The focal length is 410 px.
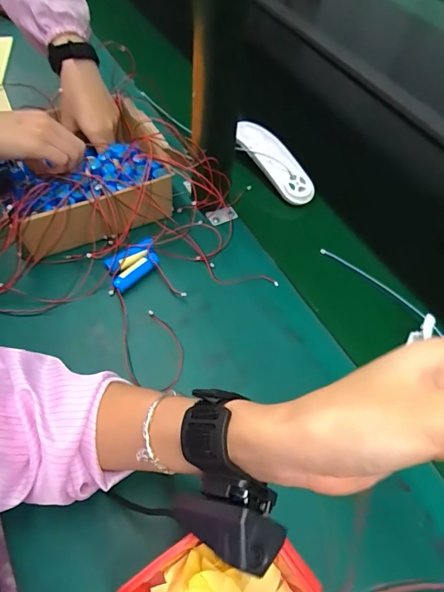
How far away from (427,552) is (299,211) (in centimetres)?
44.7

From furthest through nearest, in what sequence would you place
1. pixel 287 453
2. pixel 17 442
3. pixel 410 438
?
pixel 17 442
pixel 287 453
pixel 410 438

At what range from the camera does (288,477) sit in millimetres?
207

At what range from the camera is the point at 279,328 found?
496 mm

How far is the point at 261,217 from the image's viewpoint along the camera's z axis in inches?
24.32

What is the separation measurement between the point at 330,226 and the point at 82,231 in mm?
342

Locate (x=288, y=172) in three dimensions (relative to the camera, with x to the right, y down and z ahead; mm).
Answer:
(96, -179, 623)

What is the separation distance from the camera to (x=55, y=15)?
0.526m

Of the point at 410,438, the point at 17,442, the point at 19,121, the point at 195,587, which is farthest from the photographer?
the point at 19,121

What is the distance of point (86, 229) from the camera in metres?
0.516

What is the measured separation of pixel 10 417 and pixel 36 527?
0.460ft

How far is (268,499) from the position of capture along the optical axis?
0.235 meters

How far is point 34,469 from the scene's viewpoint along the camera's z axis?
293 millimetres

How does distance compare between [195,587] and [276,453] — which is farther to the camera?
[195,587]

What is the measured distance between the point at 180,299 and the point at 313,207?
259 mm

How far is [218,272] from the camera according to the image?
1.755ft

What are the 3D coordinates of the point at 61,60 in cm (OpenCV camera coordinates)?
(-20.6, -30.0, 53.3)

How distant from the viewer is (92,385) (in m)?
0.313

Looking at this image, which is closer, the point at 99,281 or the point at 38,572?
the point at 38,572

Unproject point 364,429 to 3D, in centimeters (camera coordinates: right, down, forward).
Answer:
(6.1, 5.8, 17.7)

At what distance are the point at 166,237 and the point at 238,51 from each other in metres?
0.812

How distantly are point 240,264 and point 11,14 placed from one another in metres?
0.435
